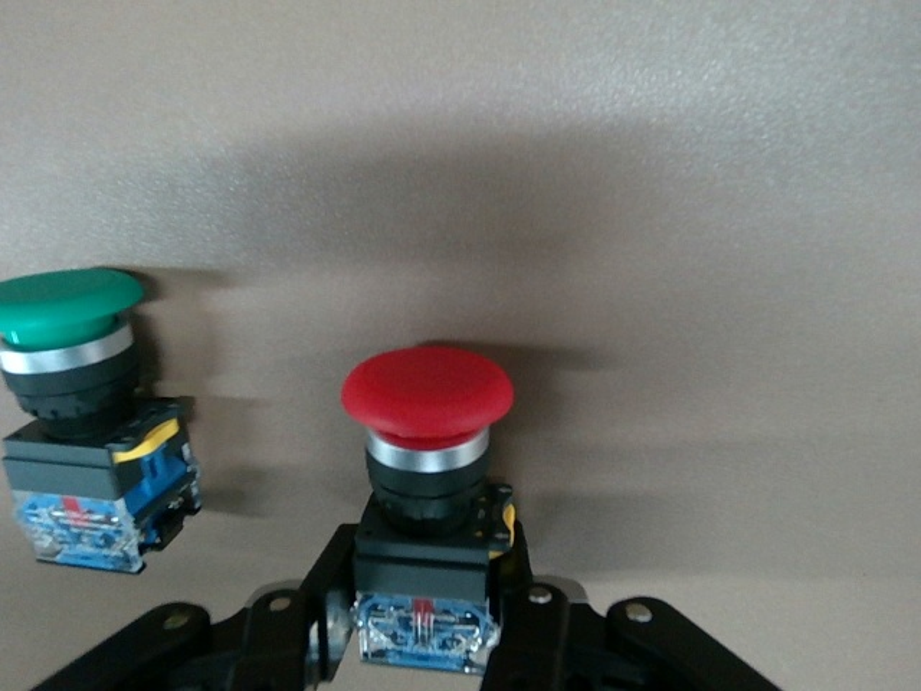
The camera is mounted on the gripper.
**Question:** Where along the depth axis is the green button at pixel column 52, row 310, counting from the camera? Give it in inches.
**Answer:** 5.2 inches

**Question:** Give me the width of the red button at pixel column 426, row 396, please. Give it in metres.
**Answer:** 0.039 metres

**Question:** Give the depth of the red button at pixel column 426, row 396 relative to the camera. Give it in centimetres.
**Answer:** 12.5 centimetres

